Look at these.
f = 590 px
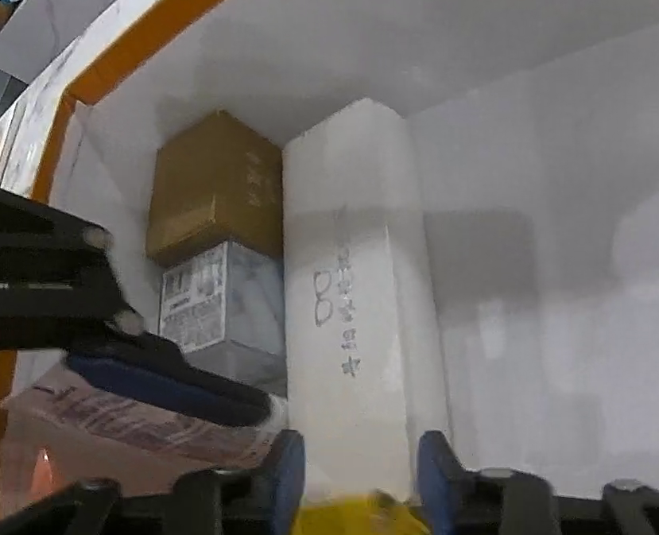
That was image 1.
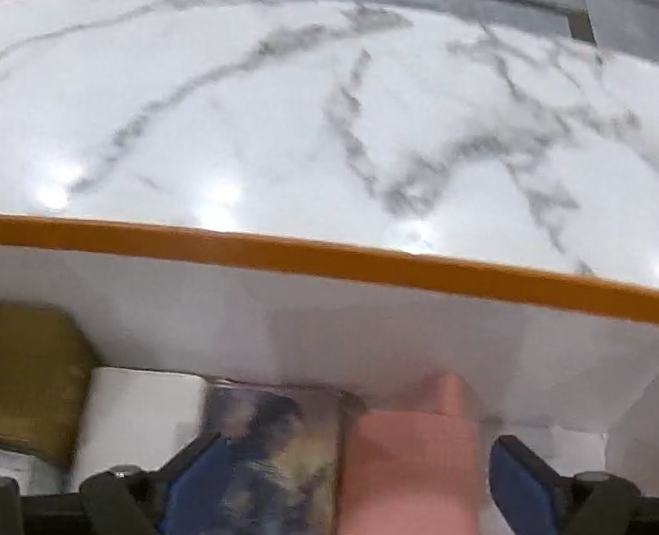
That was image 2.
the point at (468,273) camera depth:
7.0 inches
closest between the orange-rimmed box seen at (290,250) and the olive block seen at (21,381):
The orange-rimmed box
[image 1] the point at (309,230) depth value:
8.9 inches
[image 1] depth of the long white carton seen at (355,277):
8.0 inches
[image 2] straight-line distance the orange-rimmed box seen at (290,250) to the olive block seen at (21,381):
4.9 inches
